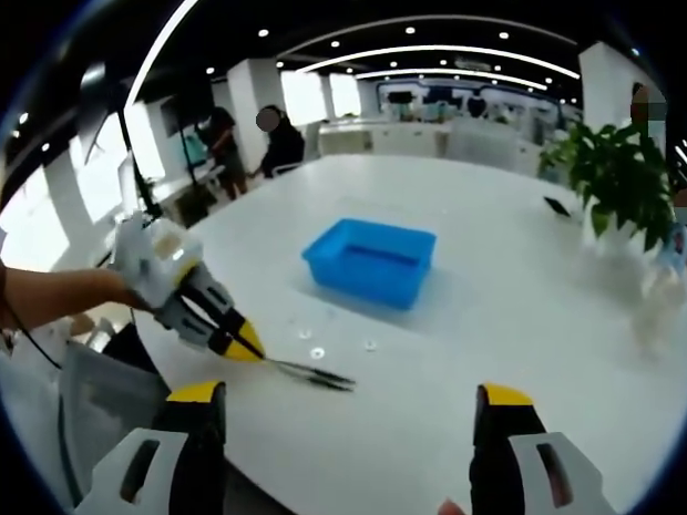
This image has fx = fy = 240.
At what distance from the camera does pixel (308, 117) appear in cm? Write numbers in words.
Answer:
four hundred sixty-two centimetres
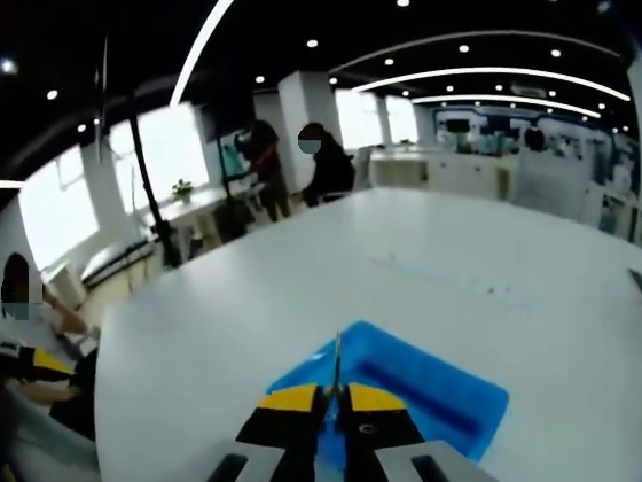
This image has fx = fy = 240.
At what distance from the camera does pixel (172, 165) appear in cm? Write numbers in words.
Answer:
three hundred nineteen centimetres
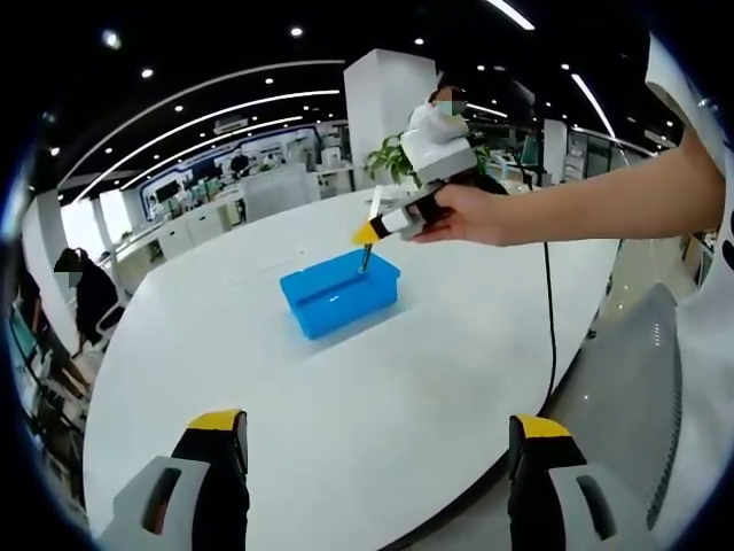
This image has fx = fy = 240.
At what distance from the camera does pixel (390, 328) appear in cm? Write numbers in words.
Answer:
thirty-five centimetres
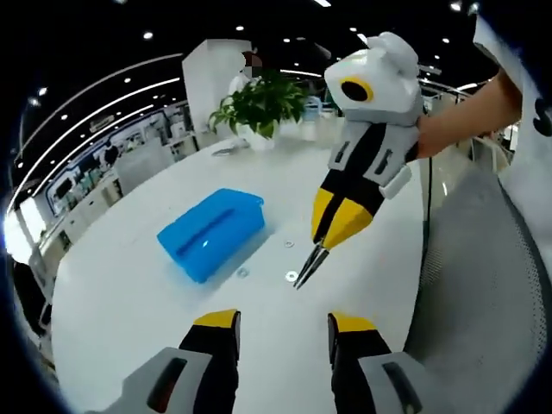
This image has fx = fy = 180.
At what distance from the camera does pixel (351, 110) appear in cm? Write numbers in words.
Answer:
fourteen centimetres
